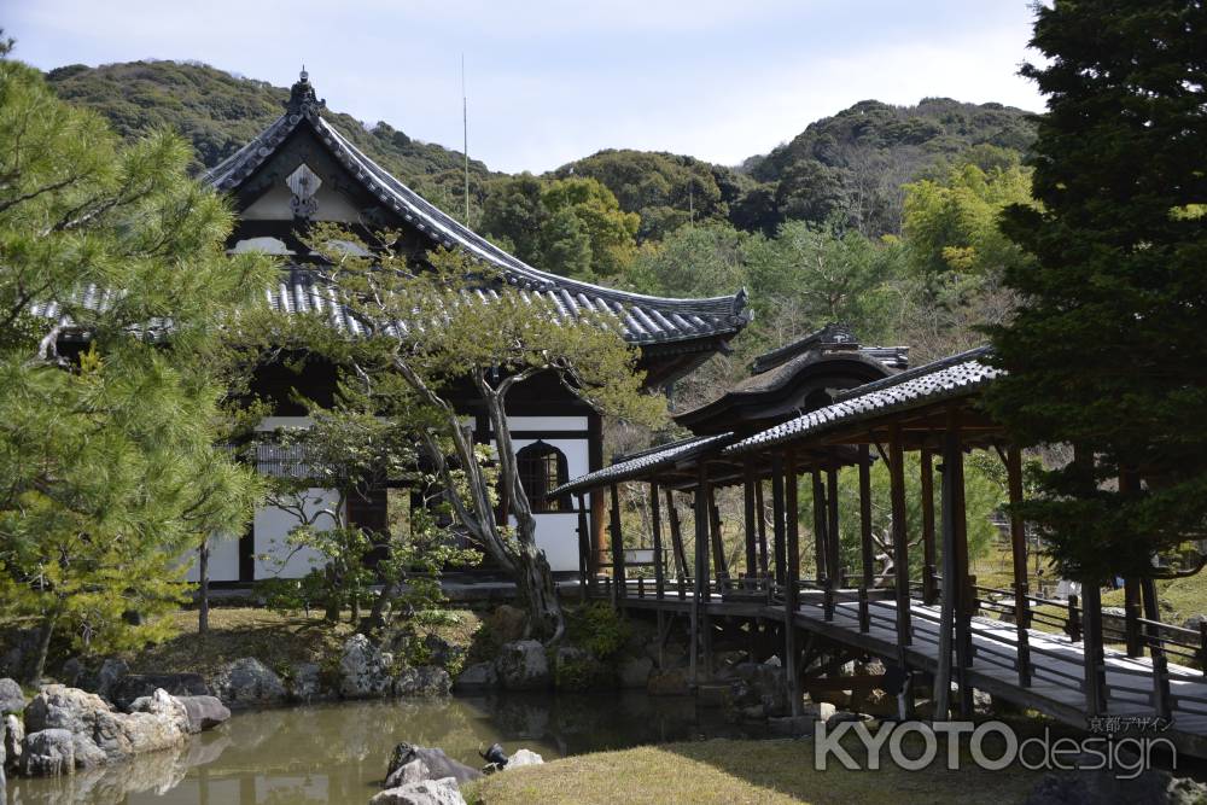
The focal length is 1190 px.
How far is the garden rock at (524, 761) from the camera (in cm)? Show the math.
Edge pixels: (504, 768), (545, 762)
Actual size ≈ 39.5 cm
Apparent size = √((545 − 504)² + (768 − 762)²) = 41 px
Depth = focal length × actual size / apparent size = 1190 × 39.5 / 41 = 1146.5 cm
